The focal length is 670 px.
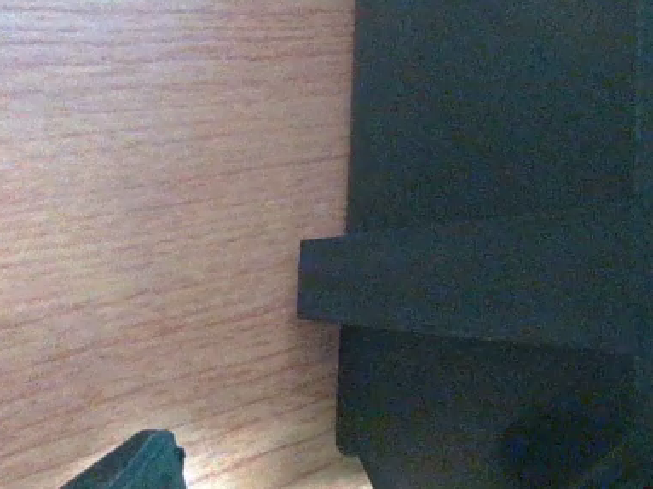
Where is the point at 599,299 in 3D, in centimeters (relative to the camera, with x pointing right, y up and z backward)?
(2.6, -0.5, -6.2)

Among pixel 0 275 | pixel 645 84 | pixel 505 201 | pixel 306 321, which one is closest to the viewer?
pixel 645 84

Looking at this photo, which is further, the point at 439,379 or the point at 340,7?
the point at 340,7

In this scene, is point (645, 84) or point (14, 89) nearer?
point (645, 84)

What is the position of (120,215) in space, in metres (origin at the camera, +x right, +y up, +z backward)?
(-0.034, 0.005, -0.114)

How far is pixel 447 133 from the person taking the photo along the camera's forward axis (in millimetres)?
99

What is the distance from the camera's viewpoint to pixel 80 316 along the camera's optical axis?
0.110m

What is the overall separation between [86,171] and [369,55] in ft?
0.185

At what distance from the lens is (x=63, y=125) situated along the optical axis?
0.110m

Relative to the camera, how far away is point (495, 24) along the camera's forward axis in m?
0.089

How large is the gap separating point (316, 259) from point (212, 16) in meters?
0.049

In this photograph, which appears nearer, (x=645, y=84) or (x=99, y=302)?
(x=645, y=84)

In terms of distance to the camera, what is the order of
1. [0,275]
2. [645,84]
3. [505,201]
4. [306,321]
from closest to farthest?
[645,84], [505,201], [0,275], [306,321]

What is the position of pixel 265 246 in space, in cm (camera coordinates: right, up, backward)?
(-1.1, 0.0, -12.7)

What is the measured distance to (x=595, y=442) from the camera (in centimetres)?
6.9

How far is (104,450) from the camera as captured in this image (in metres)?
0.111

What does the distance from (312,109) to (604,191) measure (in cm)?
7.5

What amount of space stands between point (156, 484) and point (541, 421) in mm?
49

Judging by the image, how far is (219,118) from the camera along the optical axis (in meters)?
0.123

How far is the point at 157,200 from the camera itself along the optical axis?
11.7 cm

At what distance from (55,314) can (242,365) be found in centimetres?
3.3

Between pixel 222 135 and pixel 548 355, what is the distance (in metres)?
0.073

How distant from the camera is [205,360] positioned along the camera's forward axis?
0.120 m
